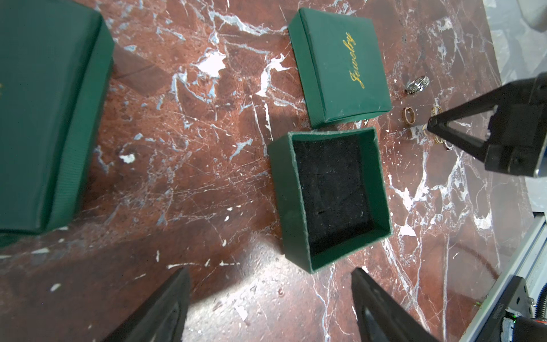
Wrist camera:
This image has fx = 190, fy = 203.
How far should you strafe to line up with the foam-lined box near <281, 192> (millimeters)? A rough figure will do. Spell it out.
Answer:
six millimetres to the right
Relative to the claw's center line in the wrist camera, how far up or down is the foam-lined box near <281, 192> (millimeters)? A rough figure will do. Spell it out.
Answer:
thirteen millimetres up
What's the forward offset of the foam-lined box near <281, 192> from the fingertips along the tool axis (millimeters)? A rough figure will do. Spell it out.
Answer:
fifty-three millimetres
